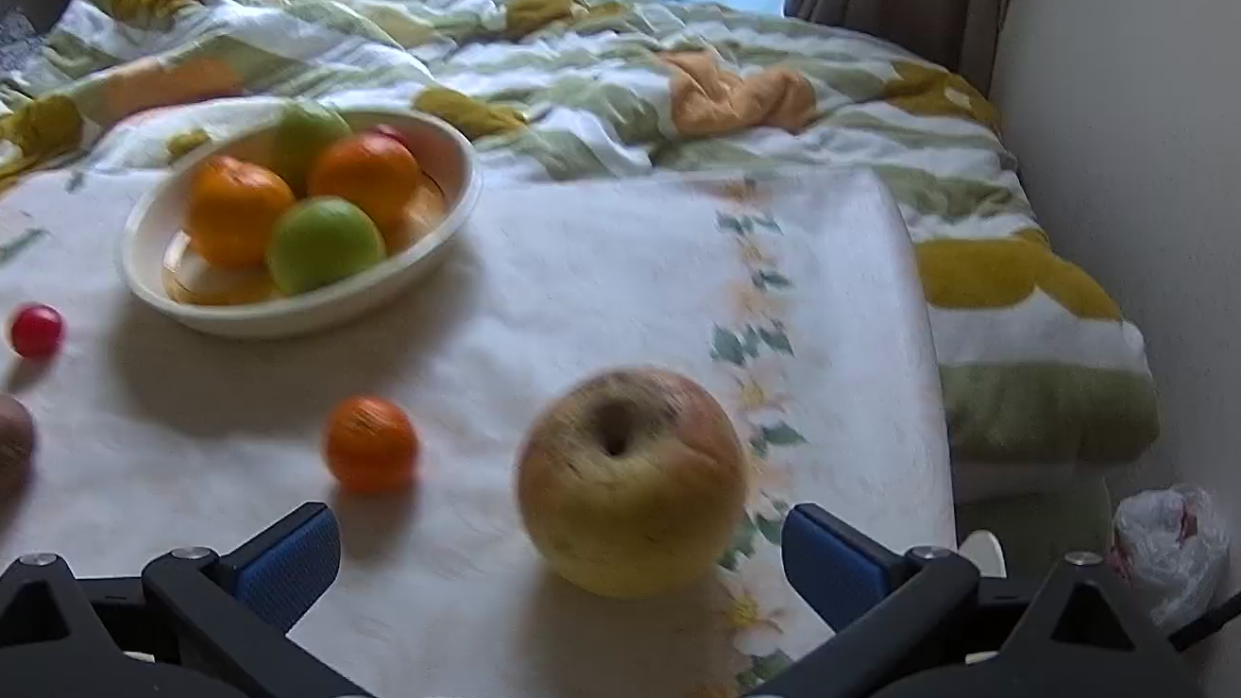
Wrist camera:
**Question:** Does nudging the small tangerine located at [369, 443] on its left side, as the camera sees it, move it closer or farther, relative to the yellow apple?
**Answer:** closer

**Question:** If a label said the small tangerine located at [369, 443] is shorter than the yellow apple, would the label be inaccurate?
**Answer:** no

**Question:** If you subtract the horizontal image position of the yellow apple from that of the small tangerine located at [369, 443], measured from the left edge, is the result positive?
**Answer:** no

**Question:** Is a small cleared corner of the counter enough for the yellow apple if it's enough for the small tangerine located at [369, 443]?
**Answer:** no

